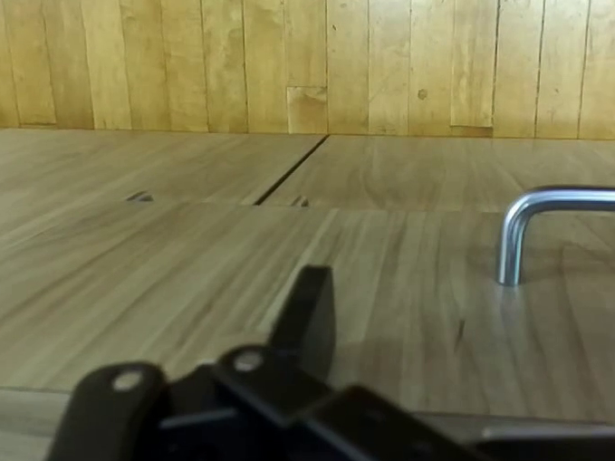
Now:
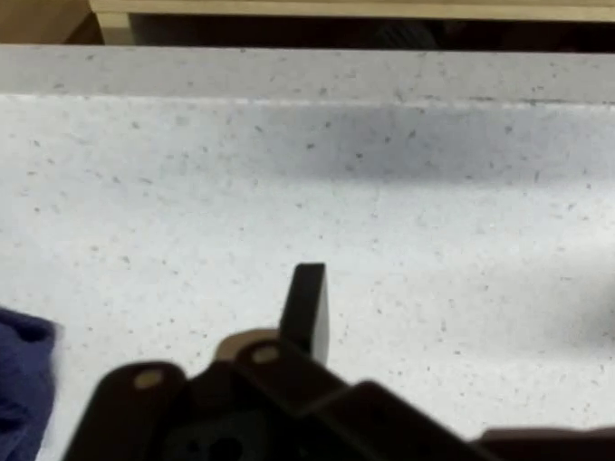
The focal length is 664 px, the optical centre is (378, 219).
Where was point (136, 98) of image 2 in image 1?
out of view
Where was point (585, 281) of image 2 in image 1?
out of view
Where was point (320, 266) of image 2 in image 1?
moved
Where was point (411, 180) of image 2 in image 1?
out of view
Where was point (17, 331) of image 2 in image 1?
out of view
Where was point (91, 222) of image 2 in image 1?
out of view
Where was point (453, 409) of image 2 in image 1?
out of view
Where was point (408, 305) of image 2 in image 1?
out of view
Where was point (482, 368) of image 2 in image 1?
out of view
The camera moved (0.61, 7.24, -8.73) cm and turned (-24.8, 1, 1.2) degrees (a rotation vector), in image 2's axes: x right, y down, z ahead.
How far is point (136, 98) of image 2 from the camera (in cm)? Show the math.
In image 1: out of view, so can't triangulate
Depth ≈ 21.5 cm
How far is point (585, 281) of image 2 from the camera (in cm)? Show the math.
In image 1: out of view, so can't triangulate
Depth ≈ 25.8 cm
